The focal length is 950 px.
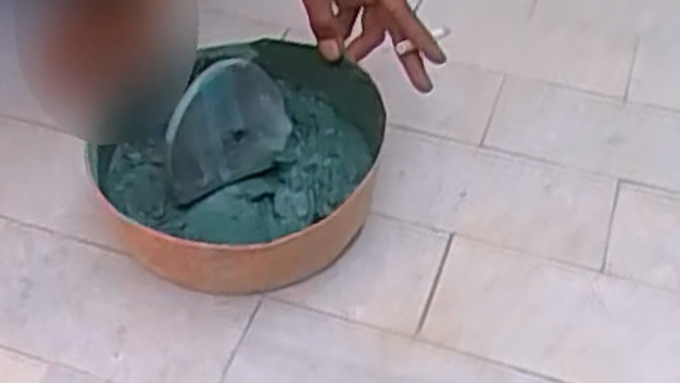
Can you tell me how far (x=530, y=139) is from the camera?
0.803 m

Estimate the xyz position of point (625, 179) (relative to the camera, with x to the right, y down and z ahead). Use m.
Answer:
(0.224, -0.010, 0.767)

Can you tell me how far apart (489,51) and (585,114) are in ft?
0.350

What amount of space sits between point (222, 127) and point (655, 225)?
330 millimetres

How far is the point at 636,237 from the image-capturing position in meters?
0.717

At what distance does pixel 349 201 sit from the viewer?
0.636m

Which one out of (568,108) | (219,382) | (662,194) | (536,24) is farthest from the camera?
(536,24)

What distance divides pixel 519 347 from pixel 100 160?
349mm

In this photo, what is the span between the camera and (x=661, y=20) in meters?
0.966

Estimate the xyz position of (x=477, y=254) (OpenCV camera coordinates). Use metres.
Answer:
(0.100, 0.045, 0.703)

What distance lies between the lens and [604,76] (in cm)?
87.1

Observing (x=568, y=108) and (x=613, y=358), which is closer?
(x=613, y=358)

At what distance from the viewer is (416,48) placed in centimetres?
72.3

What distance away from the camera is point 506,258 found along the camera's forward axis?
27.68 inches

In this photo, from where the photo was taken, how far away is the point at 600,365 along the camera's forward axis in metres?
0.638

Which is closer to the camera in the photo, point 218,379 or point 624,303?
point 218,379

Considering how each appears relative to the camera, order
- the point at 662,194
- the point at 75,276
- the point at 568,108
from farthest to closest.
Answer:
the point at 568,108 > the point at 662,194 > the point at 75,276

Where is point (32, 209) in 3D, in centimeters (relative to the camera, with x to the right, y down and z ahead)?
(-23.5, 1.4, 71.6)

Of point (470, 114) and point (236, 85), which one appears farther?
point (470, 114)

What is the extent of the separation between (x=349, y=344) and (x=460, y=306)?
8.6 centimetres

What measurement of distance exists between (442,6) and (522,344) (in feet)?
1.423

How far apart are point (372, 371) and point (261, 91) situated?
22.5 centimetres

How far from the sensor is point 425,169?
75.8 centimetres
